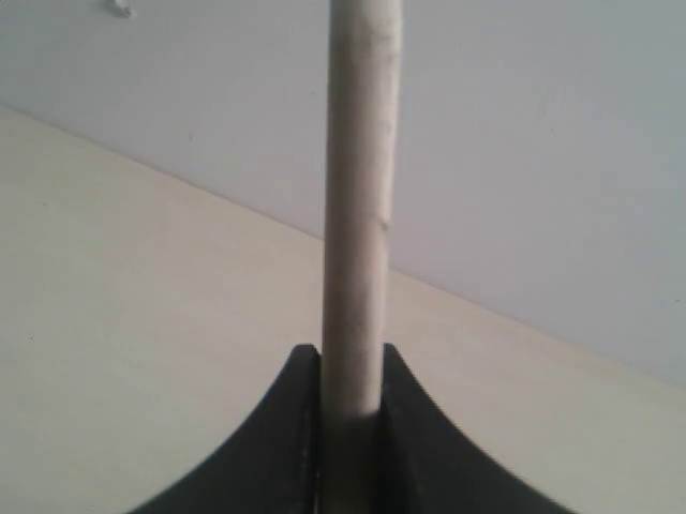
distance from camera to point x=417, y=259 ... 495 mm.
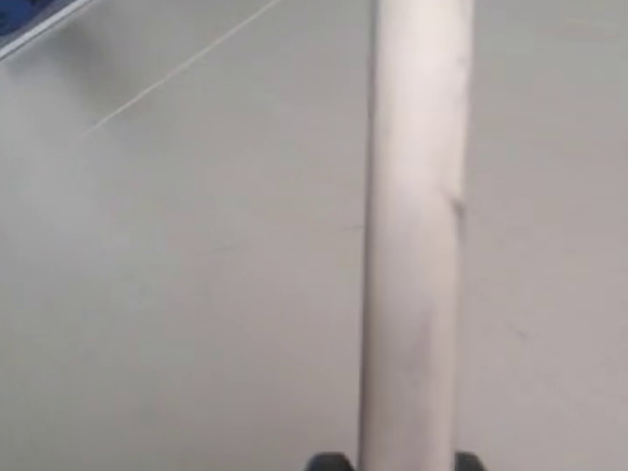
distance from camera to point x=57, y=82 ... 871 mm.
